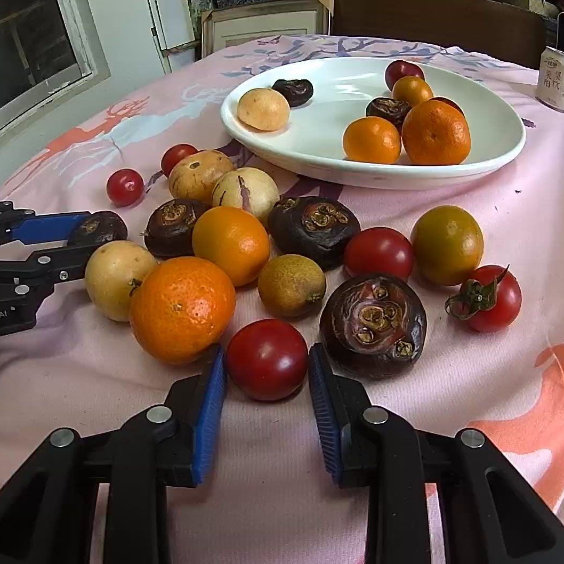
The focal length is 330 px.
What's the minimum gripper opening that fits around the red tomato near (x=267, y=353) (inches)?
Answer: 1.1 inches.
Find the depth of the plate. Report lengths in inches.
Answer: 9.8 inches.
